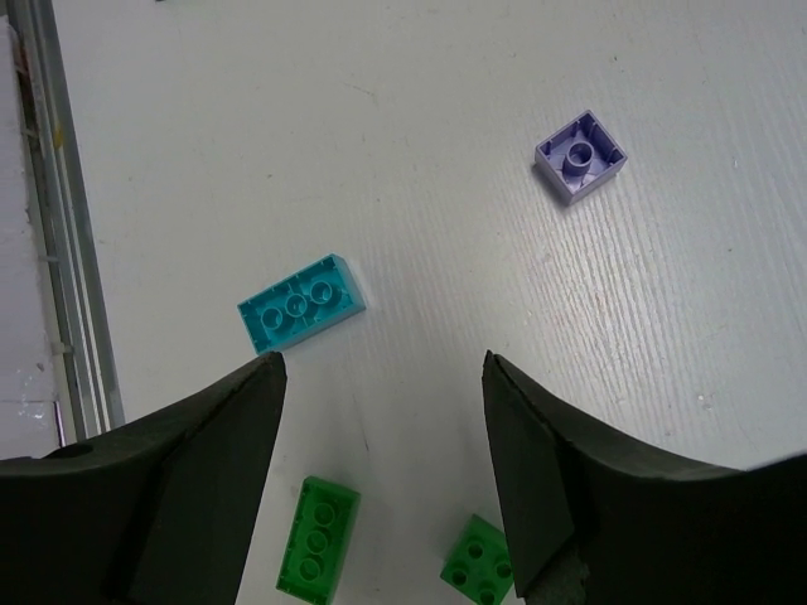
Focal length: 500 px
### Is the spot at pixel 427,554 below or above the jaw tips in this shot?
Below.

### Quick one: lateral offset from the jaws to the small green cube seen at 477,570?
1.7 in to the right.

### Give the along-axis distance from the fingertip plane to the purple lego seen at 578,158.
5.6 in.

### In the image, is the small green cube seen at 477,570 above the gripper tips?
No.

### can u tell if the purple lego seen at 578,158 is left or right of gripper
Right.

